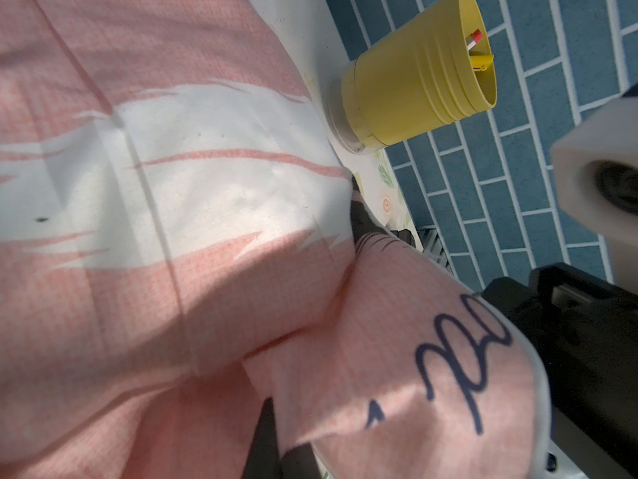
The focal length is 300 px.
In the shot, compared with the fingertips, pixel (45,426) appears lower.
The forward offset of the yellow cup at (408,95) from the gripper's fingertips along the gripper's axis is 27.9 cm.
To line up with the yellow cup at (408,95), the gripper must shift right.
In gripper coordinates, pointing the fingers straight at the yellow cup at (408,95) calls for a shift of 13.5 cm right and 5.9 cm up.
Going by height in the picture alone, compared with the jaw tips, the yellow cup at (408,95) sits higher.
